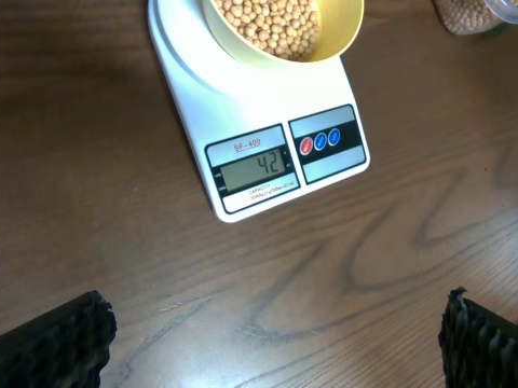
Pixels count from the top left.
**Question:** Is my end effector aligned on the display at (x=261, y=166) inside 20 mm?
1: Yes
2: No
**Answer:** 2

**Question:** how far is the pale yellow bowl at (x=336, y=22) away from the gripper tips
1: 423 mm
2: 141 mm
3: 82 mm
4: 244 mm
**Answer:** 4

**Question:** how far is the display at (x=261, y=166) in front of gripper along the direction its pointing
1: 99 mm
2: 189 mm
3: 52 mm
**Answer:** 2

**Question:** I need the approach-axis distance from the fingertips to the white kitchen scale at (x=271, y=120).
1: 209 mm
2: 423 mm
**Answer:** 1

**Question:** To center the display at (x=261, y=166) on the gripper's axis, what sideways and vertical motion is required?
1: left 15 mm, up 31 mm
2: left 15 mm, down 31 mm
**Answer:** 2

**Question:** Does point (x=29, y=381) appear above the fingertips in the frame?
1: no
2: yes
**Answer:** 1

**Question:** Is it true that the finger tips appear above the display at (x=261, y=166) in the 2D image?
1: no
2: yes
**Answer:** 1

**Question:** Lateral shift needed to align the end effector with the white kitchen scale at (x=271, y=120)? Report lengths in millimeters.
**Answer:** left 7 mm

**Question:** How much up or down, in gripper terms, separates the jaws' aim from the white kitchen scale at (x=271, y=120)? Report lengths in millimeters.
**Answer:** up 1 mm

